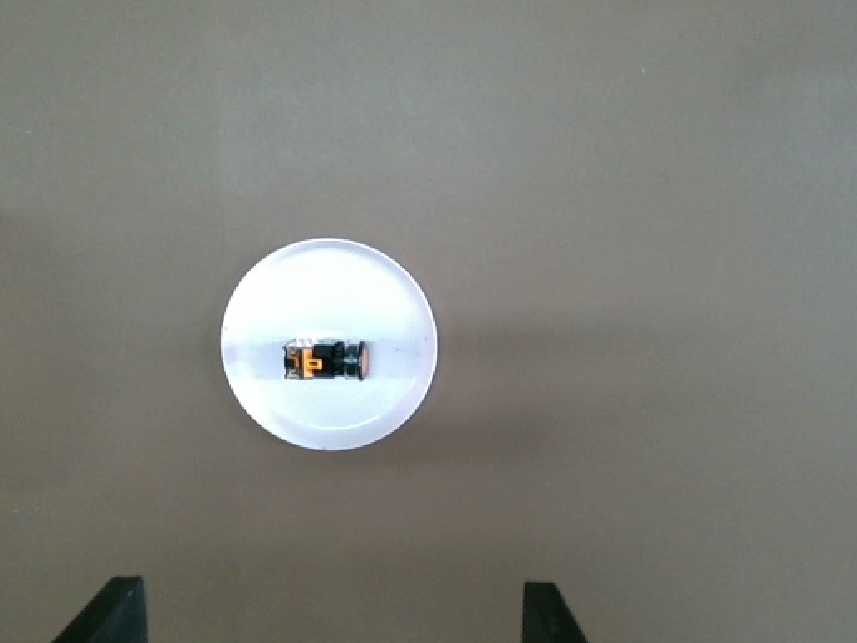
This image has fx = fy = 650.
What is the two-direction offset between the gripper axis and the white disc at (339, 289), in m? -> Left 0.023 m and up 0.077 m.
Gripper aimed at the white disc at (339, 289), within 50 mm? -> No.
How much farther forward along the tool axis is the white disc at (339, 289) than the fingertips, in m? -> 0.403 m.
